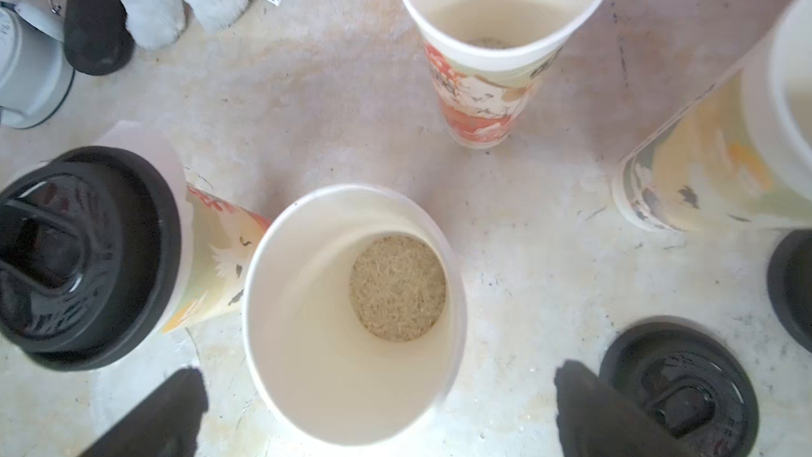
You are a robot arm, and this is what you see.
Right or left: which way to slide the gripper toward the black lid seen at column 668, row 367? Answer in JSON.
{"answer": "right"}
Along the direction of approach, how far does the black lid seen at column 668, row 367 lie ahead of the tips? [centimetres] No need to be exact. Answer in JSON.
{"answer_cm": 11}
